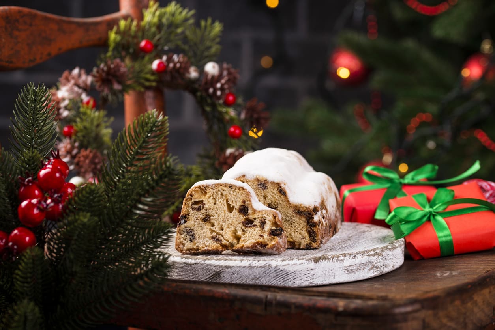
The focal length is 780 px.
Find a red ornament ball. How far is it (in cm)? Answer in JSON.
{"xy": [346, 68], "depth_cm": 124.9}
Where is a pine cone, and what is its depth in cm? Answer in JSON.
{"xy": [220, 82], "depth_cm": 76.9}
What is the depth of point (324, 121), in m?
1.237
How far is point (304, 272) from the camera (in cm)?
60.6
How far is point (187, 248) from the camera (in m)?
0.636
